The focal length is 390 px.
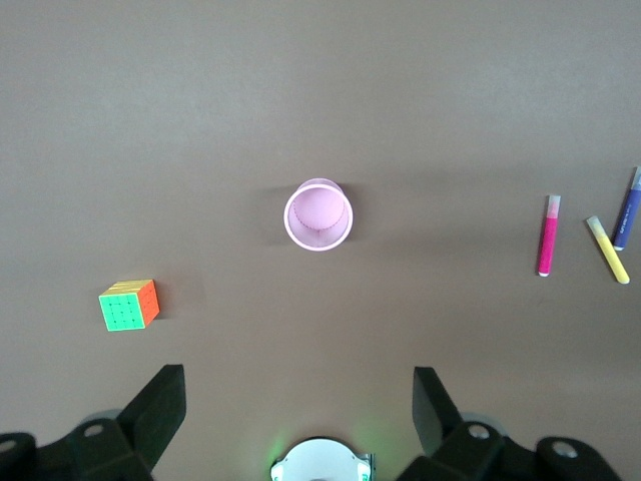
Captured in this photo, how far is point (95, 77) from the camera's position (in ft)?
1.808

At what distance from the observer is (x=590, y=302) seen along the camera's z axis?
648 mm

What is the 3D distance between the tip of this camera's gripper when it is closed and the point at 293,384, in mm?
561

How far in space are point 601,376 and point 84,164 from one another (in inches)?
36.87

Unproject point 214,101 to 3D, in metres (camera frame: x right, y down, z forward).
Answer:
(-0.158, -0.207, 0.561)

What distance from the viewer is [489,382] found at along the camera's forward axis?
0.690m

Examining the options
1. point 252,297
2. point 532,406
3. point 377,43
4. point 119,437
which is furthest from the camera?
point 532,406

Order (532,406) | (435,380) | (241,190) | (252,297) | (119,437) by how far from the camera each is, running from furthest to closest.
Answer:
(532,406) > (252,297) > (241,190) > (435,380) > (119,437)

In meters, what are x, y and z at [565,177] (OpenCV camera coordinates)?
(0.372, -0.103, 0.592)

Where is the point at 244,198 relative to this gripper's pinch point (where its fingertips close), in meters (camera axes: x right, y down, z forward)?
(-0.111, -0.133, 0.435)

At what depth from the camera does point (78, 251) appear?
622mm

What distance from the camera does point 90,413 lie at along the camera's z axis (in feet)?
2.321

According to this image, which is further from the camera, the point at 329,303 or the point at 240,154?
the point at 329,303

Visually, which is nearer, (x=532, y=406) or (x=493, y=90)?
(x=493, y=90)

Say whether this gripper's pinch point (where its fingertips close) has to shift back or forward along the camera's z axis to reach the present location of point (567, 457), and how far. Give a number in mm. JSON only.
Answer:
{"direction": "back", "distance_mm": 72}

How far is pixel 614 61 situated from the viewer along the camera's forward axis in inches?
21.54

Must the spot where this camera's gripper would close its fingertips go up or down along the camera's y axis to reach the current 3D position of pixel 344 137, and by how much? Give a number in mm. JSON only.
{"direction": "up", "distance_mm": 221}

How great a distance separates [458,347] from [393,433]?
20.9 centimetres

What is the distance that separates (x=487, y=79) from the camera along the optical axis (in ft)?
1.814

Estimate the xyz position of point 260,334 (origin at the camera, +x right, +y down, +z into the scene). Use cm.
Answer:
(-10.7, 15.3, 66.3)

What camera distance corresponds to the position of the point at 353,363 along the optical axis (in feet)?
2.227

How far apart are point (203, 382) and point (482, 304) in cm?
50.3

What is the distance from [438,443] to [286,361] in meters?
0.587

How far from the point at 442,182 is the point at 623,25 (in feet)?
1.043

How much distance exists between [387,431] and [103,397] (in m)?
0.523

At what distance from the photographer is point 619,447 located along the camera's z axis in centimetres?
73.0

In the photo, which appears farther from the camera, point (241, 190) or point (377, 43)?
point (241, 190)
